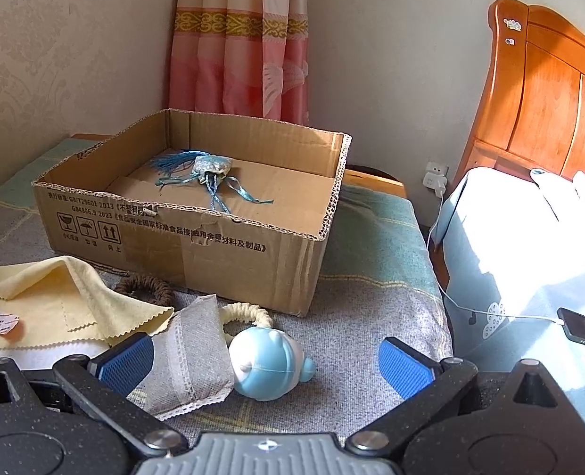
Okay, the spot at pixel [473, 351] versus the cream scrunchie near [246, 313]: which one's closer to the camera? The cream scrunchie near [246, 313].
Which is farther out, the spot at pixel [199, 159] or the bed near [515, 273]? The bed near [515, 273].
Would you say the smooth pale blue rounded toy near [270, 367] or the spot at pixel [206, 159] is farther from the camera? The spot at pixel [206, 159].
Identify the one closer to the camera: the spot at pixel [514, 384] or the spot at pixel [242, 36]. The spot at pixel [514, 384].
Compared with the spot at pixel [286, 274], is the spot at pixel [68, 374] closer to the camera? Yes.
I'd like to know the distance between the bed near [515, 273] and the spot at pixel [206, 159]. 65.2 cm.
